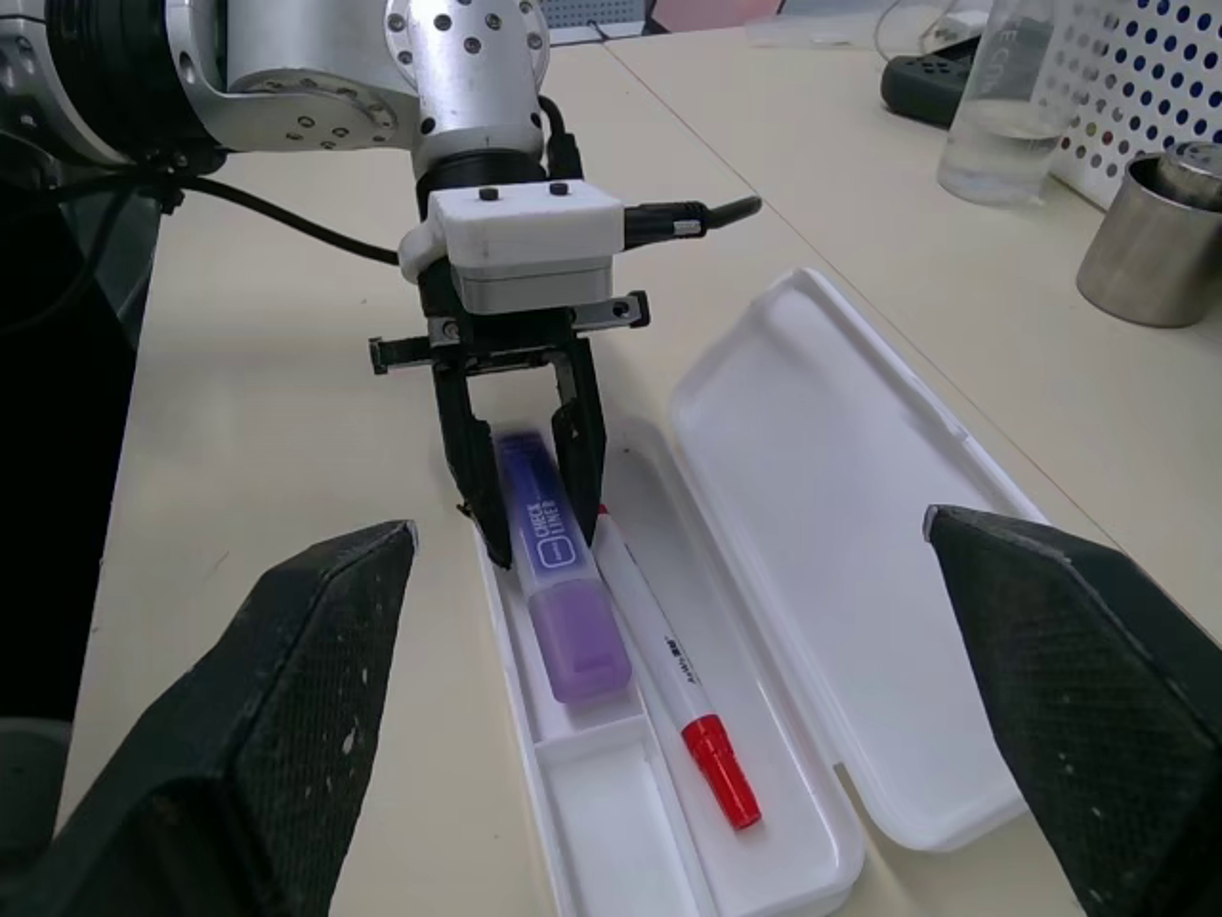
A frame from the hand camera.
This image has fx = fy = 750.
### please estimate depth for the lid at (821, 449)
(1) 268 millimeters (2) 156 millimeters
1

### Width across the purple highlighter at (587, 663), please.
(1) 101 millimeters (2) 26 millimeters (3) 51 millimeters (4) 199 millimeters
2

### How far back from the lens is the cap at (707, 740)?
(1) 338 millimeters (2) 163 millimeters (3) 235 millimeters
3

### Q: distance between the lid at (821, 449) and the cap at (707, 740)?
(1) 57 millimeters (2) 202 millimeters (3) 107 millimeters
3

